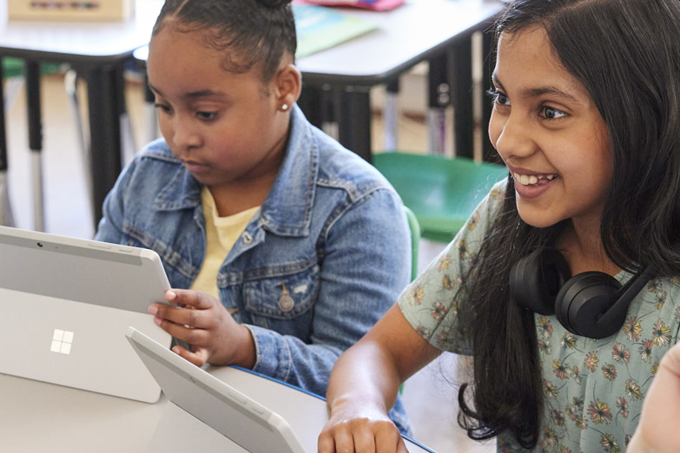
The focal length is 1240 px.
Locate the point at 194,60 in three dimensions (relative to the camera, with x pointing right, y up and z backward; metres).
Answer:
(-0.17, 0.20, -1.47)

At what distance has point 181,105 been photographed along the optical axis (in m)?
1.49

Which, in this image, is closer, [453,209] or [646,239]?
[646,239]

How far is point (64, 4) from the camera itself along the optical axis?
2.55 meters

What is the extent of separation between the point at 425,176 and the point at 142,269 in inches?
56.9

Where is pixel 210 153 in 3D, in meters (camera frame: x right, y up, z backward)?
(-0.16, 0.09, -1.49)

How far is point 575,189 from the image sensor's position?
116 centimetres

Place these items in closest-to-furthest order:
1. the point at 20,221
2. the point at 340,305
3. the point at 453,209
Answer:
the point at 340,305, the point at 453,209, the point at 20,221

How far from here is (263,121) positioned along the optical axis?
4.96 ft

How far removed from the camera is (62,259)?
113 cm

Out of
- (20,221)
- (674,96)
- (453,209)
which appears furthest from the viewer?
(20,221)

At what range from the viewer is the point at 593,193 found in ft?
3.81

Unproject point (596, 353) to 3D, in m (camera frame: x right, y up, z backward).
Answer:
(0.24, -0.12, -1.18)

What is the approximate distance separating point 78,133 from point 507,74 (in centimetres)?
246

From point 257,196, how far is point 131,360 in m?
0.45

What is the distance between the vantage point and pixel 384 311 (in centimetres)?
147

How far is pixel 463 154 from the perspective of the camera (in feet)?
9.46

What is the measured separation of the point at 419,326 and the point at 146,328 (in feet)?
0.95

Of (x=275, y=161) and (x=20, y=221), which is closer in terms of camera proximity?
(x=275, y=161)

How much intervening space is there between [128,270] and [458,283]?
35cm

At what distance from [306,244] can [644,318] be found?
0.47 metres

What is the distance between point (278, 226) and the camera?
1.48 m
